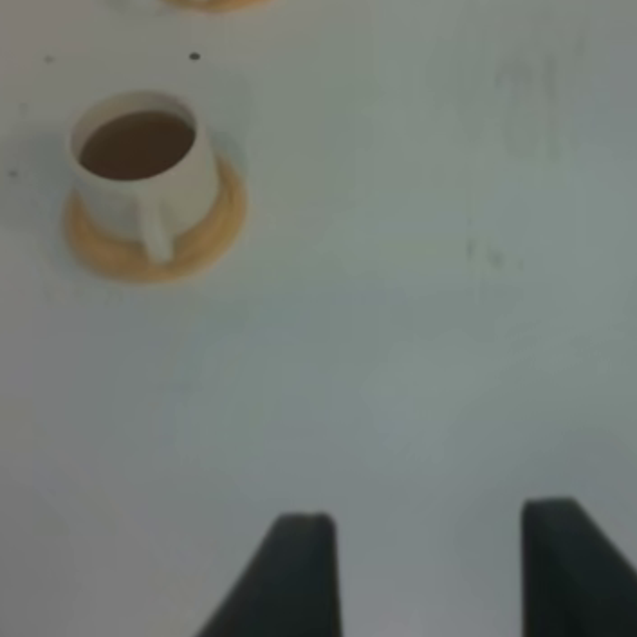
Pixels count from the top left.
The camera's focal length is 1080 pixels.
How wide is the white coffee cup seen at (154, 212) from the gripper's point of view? 6.6 centimeters
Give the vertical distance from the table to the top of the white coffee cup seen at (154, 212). 4.7 centimeters
